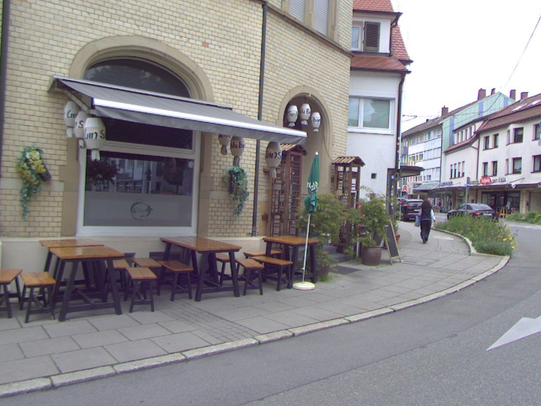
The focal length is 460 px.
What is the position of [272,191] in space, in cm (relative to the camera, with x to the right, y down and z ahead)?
(5, -22, 936)

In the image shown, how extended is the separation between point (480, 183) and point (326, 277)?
44630 mm

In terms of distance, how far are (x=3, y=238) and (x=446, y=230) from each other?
19889 mm

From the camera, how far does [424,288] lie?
27.0 feet

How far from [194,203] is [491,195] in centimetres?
4695

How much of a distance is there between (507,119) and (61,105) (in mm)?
47564

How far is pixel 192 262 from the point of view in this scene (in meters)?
8.42

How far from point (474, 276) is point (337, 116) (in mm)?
5023

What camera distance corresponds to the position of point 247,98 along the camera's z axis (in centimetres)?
893

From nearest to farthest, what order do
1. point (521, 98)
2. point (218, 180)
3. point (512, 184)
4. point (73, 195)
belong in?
point (73, 195) → point (218, 180) → point (512, 184) → point (521, 98)

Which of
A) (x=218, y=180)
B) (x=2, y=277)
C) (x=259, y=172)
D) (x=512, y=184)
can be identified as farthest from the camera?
(x=512, y=184)

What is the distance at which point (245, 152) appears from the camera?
29.5 ft

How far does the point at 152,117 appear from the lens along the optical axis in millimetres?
5258

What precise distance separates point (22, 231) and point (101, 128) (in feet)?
8.13

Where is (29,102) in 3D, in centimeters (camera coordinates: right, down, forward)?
(-362, -146, 679)

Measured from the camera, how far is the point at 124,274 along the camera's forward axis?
7.67 meters

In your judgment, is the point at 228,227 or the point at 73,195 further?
the point at 228,227

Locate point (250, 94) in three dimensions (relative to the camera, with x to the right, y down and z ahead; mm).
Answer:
(-400, -2065, 9014)

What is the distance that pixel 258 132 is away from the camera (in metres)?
6.07

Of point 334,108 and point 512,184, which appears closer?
point 334,108

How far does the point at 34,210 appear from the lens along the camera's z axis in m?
6.93

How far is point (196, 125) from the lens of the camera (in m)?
5.54

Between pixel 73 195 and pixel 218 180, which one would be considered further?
pixel 218 180
